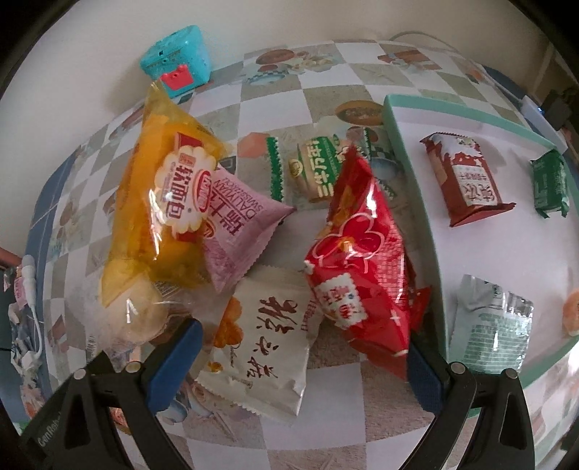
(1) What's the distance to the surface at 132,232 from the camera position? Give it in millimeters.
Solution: 74mm or so.
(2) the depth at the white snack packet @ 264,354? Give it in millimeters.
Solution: The camera is 105mm from the white snack packet @ 264,354.
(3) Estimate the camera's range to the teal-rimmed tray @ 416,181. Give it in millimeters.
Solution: Looks like 106mm.
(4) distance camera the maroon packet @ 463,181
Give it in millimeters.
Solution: Maybe 106mm.
